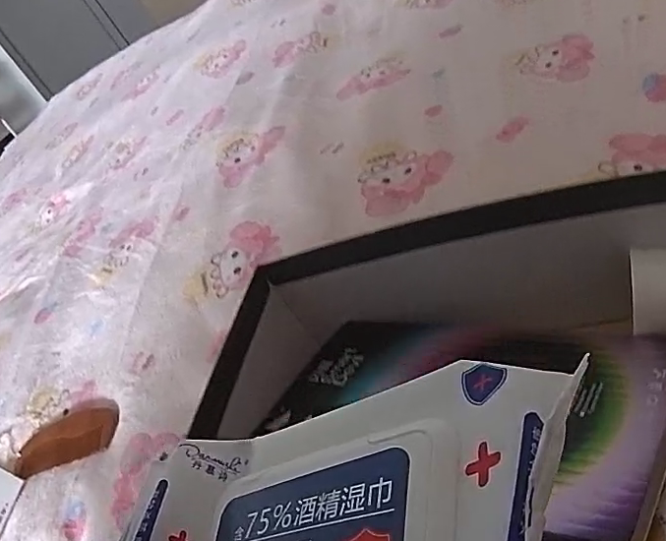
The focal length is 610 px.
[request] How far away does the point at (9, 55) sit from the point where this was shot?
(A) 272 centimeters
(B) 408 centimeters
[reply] A
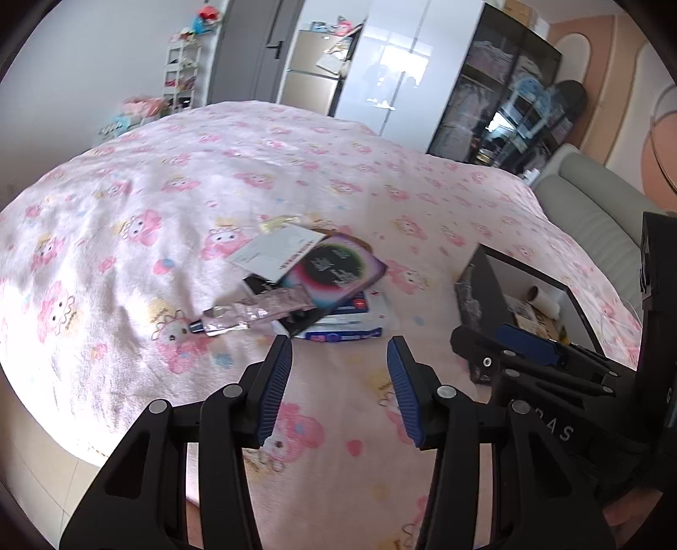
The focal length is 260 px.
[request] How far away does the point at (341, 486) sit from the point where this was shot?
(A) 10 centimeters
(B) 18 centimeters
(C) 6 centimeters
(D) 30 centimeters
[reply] B
